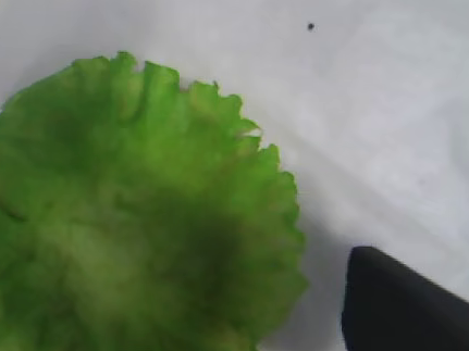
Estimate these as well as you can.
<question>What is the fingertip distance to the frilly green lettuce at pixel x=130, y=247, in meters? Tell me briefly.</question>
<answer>It measures 0.045 m.</answer>
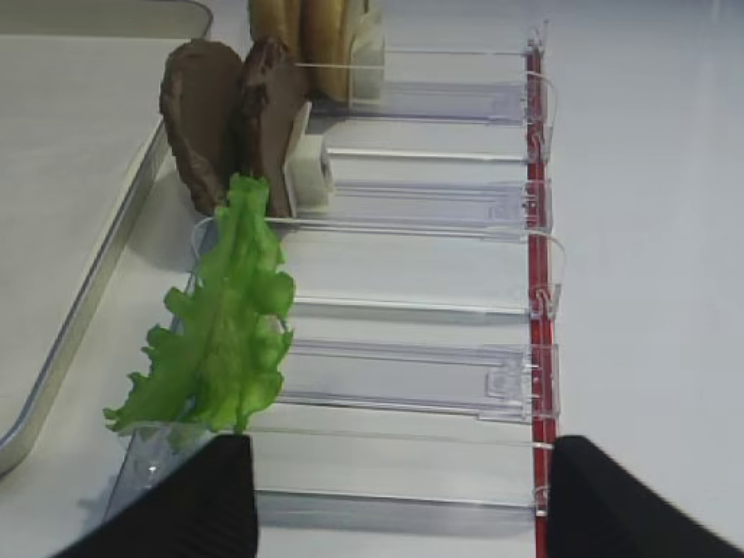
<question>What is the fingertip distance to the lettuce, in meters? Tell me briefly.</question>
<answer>It measures 0.158 m.</answer>
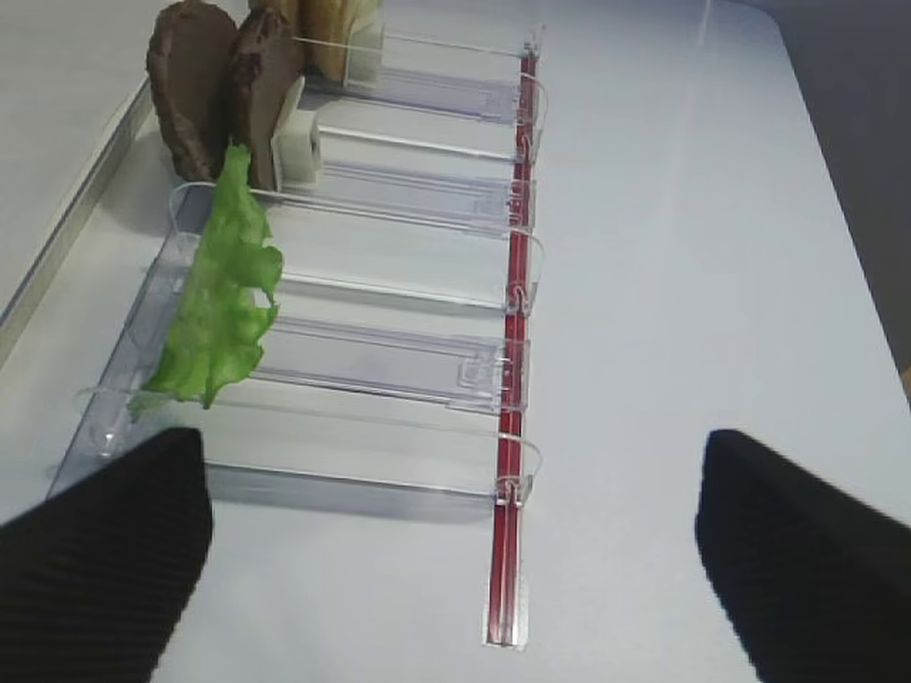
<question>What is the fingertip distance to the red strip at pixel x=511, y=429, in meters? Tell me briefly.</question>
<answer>It measures 0.202 m.</answer>
